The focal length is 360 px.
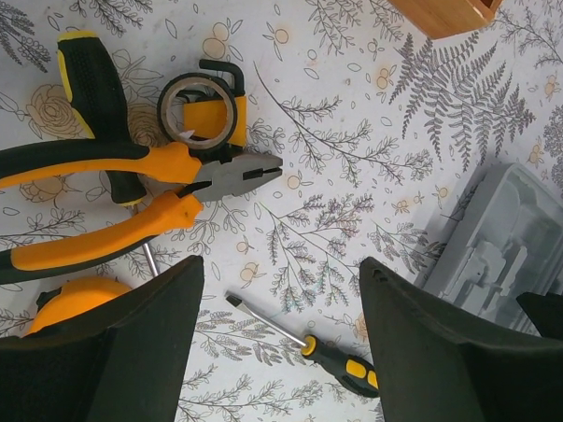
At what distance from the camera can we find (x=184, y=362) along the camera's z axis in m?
0.123

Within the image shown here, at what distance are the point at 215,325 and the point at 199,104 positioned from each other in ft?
0.466

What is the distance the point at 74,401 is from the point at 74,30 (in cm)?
18.4

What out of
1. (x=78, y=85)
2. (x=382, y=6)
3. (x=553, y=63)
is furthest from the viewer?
(x=553, y=63)

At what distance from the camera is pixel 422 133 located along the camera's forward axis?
0.272 m

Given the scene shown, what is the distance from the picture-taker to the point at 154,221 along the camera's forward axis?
190mm

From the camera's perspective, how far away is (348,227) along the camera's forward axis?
26.6 centimetres

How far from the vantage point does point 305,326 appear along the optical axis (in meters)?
0.271

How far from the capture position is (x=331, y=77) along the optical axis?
0.236m

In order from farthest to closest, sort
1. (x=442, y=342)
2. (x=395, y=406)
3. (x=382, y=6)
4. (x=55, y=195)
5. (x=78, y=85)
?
(x=382, y=6), (x=55, y=195), (x=78, y=85), (x=395, y=406), (x=442, y=342)

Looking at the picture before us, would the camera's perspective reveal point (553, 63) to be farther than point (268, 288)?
Yes

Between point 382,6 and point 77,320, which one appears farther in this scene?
point 382,6

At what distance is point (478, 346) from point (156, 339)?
0.252ft

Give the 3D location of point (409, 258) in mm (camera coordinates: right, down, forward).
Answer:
(105, 39, 295)

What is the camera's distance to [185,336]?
0.123 metres

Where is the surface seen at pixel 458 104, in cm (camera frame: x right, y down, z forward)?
(13.8, -8.3, 28.0)

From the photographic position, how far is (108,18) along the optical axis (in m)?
0.185

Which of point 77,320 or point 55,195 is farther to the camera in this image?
point 55,195

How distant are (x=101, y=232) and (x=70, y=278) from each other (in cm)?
4.3

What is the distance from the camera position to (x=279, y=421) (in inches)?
11.11

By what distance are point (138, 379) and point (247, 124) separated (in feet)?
0.547

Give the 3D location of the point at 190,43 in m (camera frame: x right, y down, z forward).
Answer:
(-0.050, -0.092, 0.202)

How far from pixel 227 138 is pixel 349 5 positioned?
4.74 inches
